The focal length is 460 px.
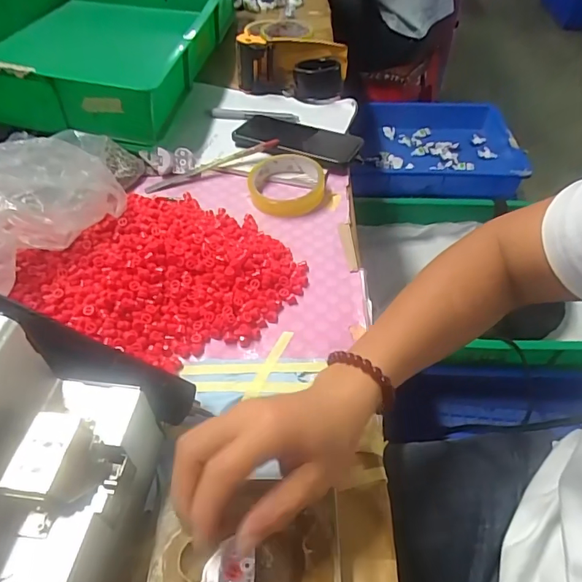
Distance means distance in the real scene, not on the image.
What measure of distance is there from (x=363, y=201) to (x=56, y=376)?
73.9 centimetres

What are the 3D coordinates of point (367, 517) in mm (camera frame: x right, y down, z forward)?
(53, 157, 313)

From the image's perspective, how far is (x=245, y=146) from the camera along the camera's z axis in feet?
2.127

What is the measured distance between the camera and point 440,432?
775 millimetres

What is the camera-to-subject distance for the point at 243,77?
2.552 ft

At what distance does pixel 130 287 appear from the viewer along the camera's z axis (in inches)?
16.85

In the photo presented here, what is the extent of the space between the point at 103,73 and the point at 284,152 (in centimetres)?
83.2

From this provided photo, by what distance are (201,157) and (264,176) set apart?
0.102 metres

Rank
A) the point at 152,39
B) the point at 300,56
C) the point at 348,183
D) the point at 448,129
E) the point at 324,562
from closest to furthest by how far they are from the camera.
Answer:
the point at 324,562 → the point at 348,183 → the point at 300,56 → the point at 152,39 → the point at 448,129

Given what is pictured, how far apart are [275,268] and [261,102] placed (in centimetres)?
40.7

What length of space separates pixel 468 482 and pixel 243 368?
0.216m

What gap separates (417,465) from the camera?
1.323 feet

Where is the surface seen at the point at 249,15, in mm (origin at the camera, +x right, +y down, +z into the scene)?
(-98, -666, 1150)

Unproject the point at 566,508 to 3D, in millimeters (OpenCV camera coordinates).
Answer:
(195, 154, 318)

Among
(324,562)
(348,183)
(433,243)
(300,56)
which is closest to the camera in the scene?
(324,562)

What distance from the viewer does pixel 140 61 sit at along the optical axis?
1.150 meters

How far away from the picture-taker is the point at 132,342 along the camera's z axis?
0.400m

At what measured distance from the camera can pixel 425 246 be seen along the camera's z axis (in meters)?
0.981

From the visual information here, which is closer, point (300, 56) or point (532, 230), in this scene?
point (532, 230)

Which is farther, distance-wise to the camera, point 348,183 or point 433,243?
point 433,243

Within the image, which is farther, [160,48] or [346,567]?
[160,48]

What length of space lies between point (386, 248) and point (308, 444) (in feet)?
2.532

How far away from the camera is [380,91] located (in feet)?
4.969
